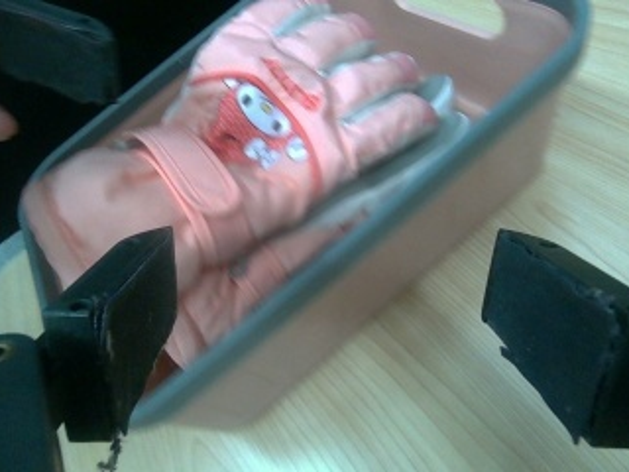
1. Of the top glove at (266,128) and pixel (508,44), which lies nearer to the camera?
The top glove at (266,128), by the look of it.
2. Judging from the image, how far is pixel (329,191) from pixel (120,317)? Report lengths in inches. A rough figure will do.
5 inches or so.
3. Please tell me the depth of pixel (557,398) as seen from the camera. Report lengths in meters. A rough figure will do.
Its depth is about 0.08 meters.
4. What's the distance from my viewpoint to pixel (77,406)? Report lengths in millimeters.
I'd say 60 millimeters.
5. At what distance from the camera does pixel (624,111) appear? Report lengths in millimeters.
Pixel (624,111) sits about 243 millimeters away.
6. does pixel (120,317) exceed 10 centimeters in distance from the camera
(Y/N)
N.
